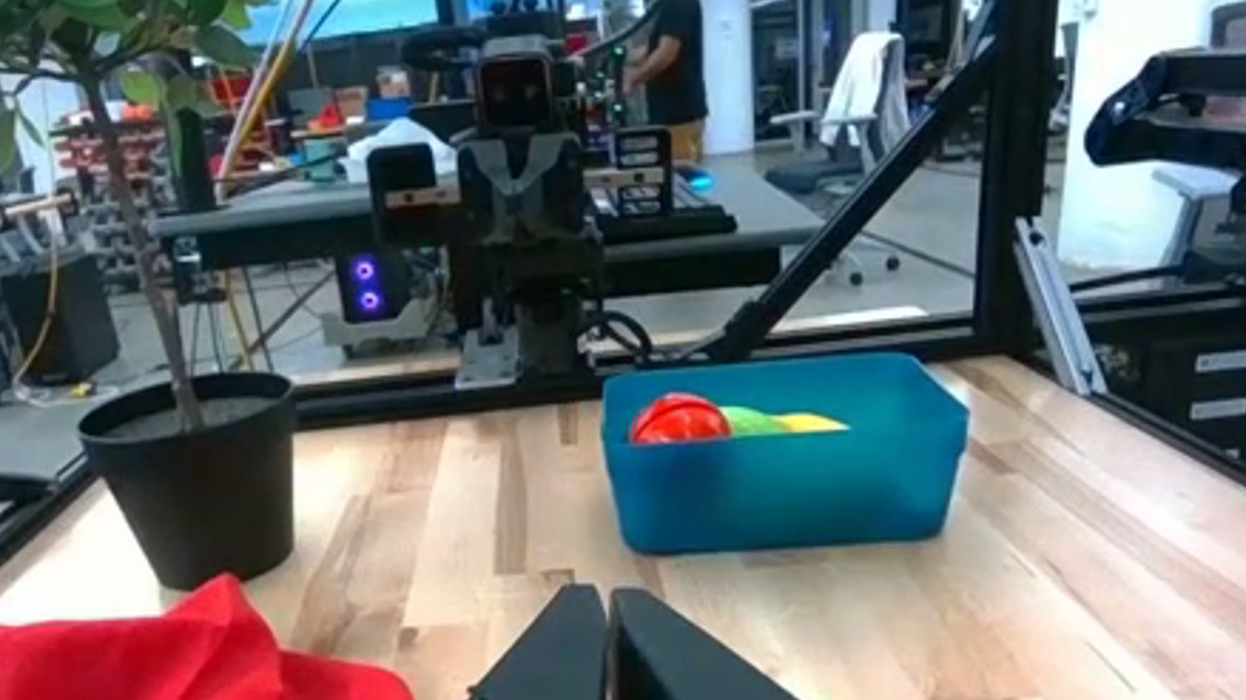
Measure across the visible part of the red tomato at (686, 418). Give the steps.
Real span ≈ 4.9 cm
Edge pixels: (638, 418), (723, 418)
Apparent span = 723 - 638 = 85 px
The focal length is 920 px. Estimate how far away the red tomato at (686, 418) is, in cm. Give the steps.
Distance from the camera = focal length × real span / apparent span = 920 × 4.9 / 85 = 53.0 cm
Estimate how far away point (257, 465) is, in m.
0.54
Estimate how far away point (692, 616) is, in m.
0.47
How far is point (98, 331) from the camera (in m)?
4.10
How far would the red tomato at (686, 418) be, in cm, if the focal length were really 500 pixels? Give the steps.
Distance from the camera = focal length × real span / apparent span = 500 × 4.9 / 85 = 28.8 cm
